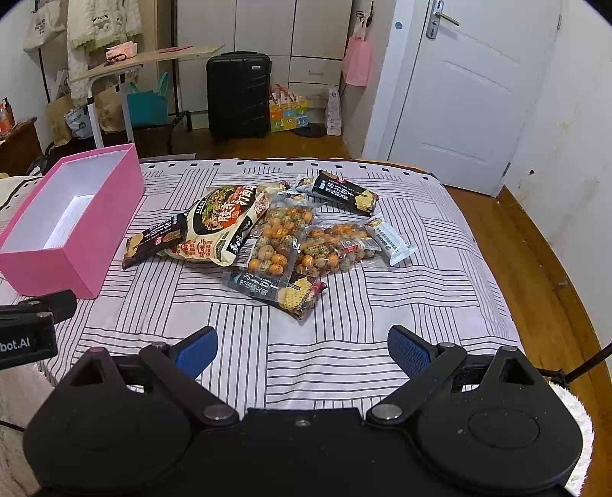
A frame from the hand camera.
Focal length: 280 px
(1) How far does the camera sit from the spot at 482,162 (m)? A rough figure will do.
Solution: roughly 1.41 m
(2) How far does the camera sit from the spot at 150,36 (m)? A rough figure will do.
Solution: roughly 1.19 m
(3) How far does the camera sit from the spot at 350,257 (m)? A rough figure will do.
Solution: roughly 0.42 m
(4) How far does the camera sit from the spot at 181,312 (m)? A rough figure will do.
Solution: roughly 0.36 m
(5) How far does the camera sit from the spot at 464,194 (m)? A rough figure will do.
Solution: roughly 1.56 m
